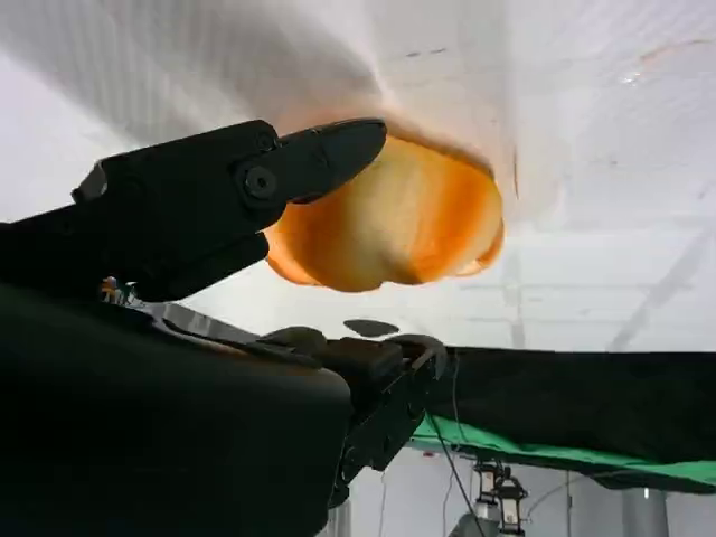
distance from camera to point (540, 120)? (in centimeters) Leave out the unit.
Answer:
13.6
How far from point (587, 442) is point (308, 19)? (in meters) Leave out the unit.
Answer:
0.753
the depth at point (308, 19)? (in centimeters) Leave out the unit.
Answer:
11.3
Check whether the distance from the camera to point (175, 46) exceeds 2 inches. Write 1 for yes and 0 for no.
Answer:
1
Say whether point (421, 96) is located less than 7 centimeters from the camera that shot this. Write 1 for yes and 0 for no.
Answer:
0
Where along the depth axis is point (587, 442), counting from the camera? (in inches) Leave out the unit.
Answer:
26.7
